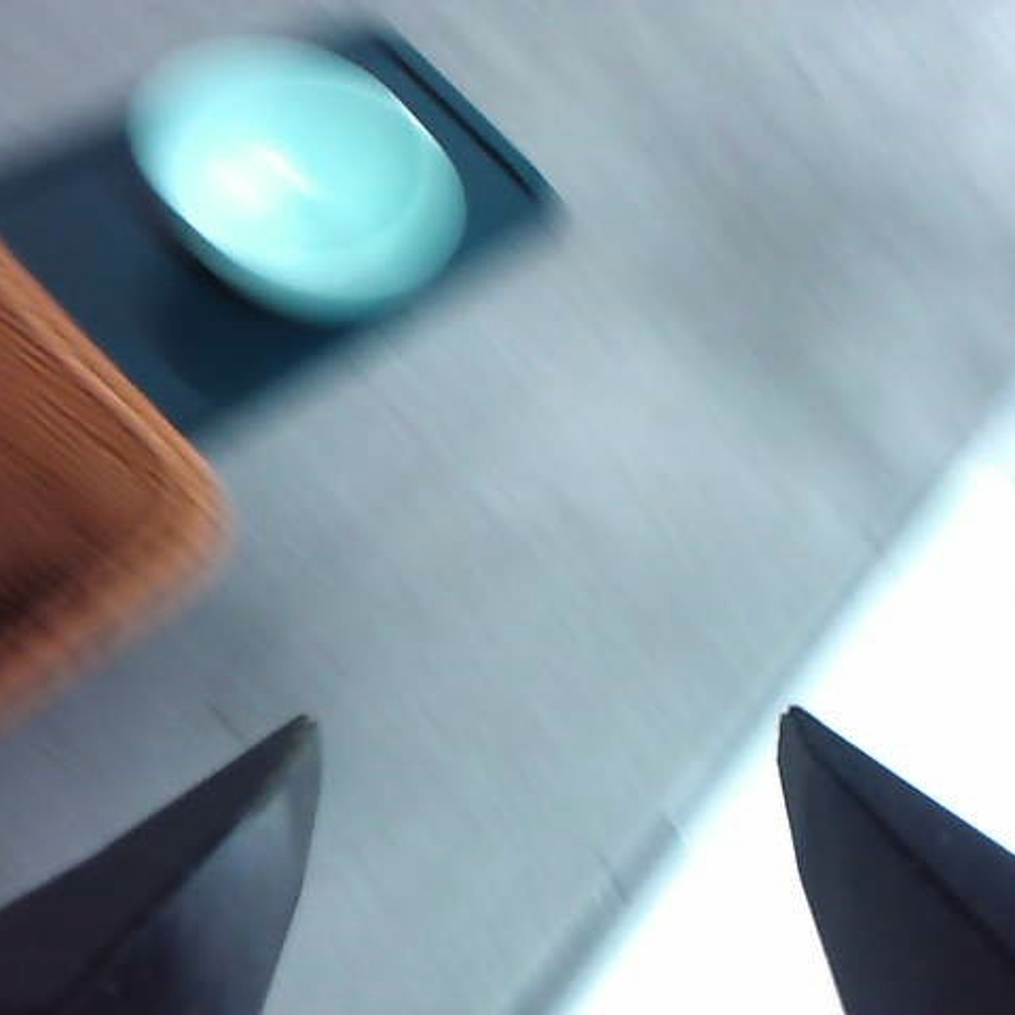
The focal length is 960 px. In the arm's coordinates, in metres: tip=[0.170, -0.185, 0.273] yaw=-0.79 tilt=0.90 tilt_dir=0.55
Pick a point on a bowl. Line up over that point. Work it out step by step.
Bowl: at (299, 178)
Going straight down, the gripper lands at: (357, 933)
Offset right in the picture ≈ -0.061 m
Offset up in the picture ≈ 0.328 m
Picture right, in the arm's axes = (cos(yaw), sin(yaw)) = (cos(-0.79), sin(-0.79)) = (0.704, -0.710)
Picture up, in the arm's axes = (-sin(yaw), cos(yaw)) = (0.710, 0.704)
Move = offset right × picture right + offset up × picture up = -0.061 × (0.704, -0.710) + 0.328 × (0.710, 0.704) = (0.190, 0.274) m
Goal = tip + move = (0.170, -0.185) + (0.190, 0.274) = (0.360, 0.089) m
Distance to move = √(0.190² + 0.274²) = 0.333 m
Lined up before the move (within 0.02 m)? 0.333 ≥ 0.02, so no
